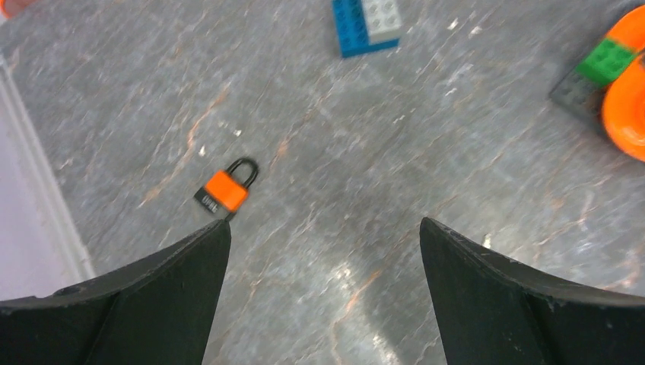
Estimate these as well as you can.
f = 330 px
* **sensor-to-spot at pixel (x=327, y=199) distance:** 14 inches
* **depth at the spot at pixel (x=66, y=47):** 17 inches
* **range to the spot at pixel (x=506, y=202):** 13 inches
